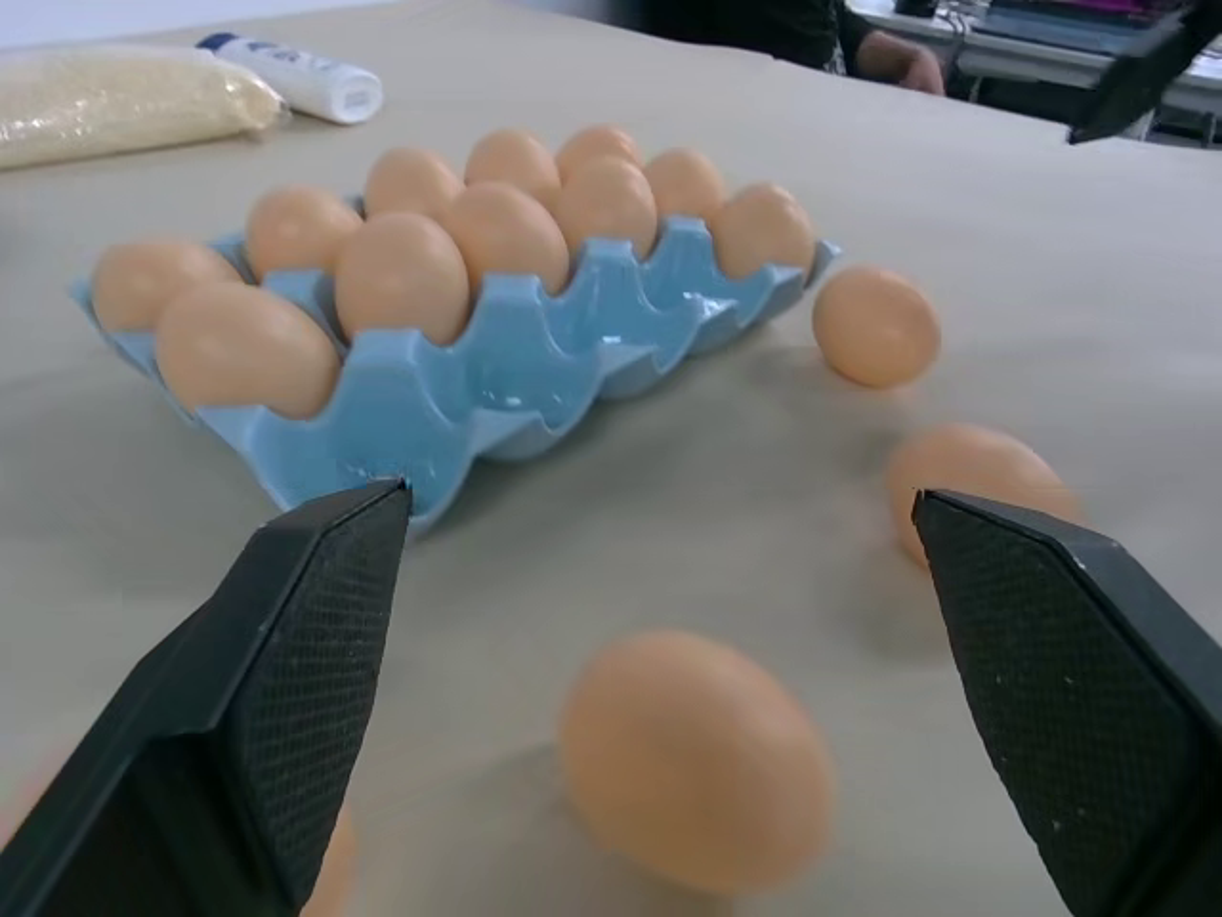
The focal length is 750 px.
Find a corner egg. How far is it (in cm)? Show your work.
Pixel: (401, 272)
Endpoints: (337, 273), (468, 281)
Size in the image = sqrt((468 - 337)^2 + (281 - 273)^2) = 131 px
True size ≈ 3.6 cm
Depth = focal length * true size / size in the image = 750 * 3.6 / 131 = 20.6 cm
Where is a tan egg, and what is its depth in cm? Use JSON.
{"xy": [138, 276], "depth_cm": 19.7}
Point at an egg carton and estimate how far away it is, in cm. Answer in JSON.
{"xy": [417, 409], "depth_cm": 18.8}
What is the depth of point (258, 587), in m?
0.067
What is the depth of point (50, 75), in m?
0.359
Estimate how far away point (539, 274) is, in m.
0.227
